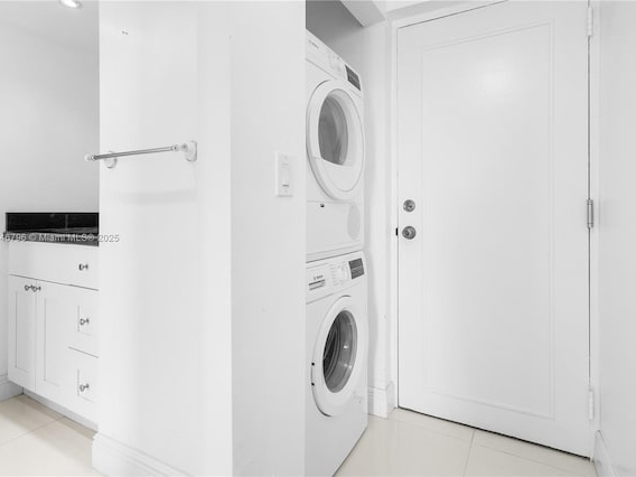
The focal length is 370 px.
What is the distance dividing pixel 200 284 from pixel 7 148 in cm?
197

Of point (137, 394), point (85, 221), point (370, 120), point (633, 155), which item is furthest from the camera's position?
point (85, 221)

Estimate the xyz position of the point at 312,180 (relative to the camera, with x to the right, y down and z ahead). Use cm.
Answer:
(-2, -21, 134)

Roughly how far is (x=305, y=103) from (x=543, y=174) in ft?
3.53

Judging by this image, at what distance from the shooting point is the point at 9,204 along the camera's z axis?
220 cm

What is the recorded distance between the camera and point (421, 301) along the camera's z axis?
1.87 metres

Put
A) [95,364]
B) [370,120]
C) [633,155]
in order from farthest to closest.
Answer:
[370,120] → [95,364] → [633,155]

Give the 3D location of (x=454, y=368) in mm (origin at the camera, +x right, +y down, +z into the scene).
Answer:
(668, 639, 1795)

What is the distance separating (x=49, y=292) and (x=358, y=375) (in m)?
1.52

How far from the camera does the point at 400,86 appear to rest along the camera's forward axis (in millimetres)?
1891

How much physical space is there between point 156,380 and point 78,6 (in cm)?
202

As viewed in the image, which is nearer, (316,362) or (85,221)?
(316,362)

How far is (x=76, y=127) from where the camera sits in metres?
2.54

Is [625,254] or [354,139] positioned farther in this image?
[354,139]

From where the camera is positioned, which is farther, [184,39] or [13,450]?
[13,450]

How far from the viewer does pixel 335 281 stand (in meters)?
1.44

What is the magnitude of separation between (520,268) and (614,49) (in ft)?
2.90

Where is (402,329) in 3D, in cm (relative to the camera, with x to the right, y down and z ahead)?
(44, 48, 193)

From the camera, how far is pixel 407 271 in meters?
1.91

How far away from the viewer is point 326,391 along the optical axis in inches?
54.9

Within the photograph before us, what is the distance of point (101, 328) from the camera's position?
145cm

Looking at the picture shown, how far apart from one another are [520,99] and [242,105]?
1278 millimetres

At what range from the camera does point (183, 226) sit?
3.87 ft
